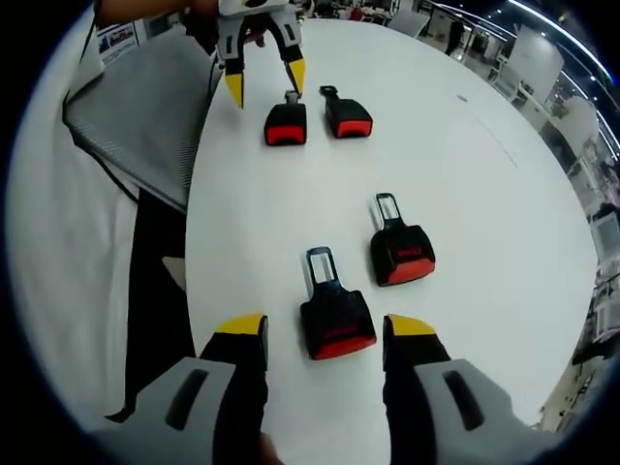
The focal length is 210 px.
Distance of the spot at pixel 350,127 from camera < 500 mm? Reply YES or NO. YES.
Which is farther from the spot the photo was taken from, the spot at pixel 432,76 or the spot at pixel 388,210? spot at pixel 432,76
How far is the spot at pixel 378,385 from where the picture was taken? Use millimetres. 127
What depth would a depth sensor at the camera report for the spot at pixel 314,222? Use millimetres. 192
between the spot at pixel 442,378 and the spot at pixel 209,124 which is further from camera spot at pixel 209,124
